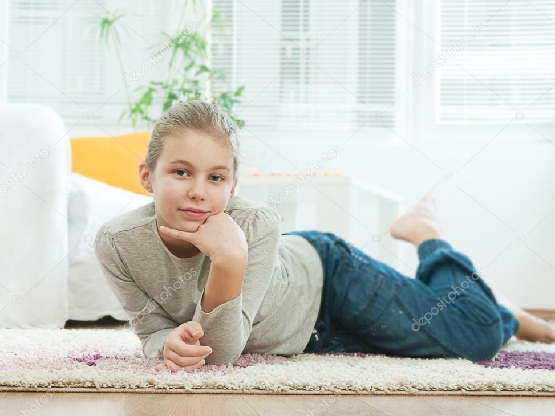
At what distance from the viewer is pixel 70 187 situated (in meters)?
1.71

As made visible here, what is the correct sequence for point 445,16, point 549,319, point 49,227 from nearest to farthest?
point 49,227 < point 549,319 < point 445,16

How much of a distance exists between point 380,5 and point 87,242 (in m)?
1.96

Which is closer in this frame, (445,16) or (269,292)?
(269,292)

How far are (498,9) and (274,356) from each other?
7.60 ft

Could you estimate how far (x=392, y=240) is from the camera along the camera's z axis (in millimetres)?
2382

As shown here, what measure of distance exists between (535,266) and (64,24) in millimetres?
2483

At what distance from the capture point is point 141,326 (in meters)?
1.07

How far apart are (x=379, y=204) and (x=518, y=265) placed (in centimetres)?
74

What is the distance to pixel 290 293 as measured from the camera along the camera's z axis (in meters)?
1.18

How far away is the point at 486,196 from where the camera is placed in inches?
109

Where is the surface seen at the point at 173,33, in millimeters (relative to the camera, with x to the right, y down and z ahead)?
(-491, -827, 2911)

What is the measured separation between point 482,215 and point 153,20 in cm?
180

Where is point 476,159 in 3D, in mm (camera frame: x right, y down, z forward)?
(898, -217, 2785)

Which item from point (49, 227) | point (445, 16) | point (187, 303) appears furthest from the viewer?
point (445, 16)

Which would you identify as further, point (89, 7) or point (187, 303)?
point (89, 7)

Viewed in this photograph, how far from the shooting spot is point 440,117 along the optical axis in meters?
2.90

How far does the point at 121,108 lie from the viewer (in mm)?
3001

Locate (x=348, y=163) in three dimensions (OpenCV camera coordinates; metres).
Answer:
(0.33, -0.21, 2.85)

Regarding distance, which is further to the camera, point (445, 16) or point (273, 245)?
point (445, 16)

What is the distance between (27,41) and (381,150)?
179cm

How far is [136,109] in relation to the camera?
277cm

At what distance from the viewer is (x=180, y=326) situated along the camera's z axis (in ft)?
3.11
